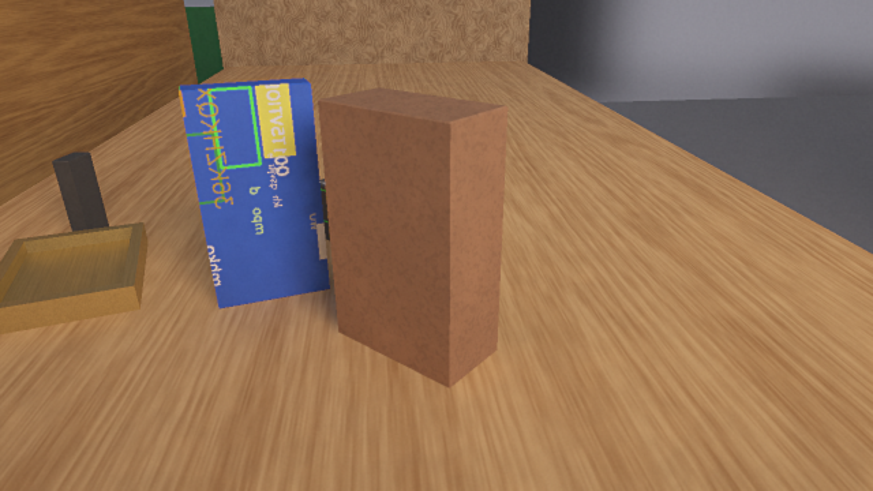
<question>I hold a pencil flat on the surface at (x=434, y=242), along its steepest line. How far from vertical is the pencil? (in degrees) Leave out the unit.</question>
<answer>0</answer>
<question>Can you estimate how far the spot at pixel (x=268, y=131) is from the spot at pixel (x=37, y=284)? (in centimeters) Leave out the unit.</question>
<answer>21.4</answer>
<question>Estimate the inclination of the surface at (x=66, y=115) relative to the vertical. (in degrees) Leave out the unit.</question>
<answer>0</answer>
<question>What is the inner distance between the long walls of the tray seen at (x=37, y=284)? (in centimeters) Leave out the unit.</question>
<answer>7.8</answer>
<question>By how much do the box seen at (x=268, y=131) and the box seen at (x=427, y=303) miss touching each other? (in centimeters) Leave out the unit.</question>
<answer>4.8</answer>
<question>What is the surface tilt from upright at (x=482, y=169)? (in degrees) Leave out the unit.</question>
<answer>0</answer>
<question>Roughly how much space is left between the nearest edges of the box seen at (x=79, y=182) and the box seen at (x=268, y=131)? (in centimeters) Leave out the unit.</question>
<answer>17.6</answer>
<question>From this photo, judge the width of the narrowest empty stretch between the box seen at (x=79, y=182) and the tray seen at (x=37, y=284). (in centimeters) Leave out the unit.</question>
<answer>2.2</answer>
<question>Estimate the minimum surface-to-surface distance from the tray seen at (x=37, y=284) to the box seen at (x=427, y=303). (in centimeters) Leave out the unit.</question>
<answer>14.6</answer>
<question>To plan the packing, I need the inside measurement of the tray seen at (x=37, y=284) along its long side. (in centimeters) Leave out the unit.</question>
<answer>10.7</answer>
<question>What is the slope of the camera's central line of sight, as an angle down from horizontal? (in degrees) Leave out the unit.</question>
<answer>25</answer>
